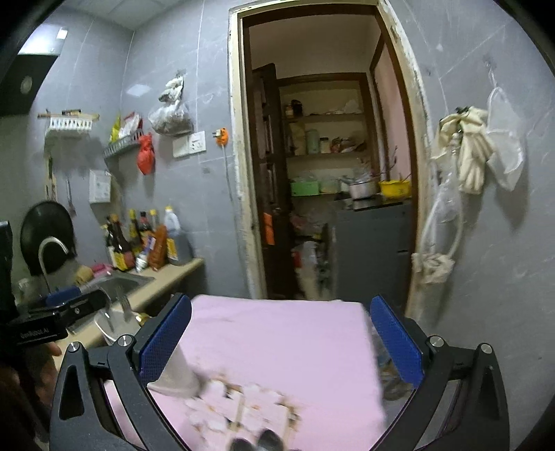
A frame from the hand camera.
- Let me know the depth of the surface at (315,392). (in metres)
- Around 0.270m.
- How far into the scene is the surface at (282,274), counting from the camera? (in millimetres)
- Around 1682mm.
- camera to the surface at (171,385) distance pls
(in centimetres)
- Around 24.7cm.
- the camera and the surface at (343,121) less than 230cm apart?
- Yes.
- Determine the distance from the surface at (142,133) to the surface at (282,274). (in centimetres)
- Around 139.0cm.
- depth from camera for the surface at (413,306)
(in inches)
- Around 30.5in.
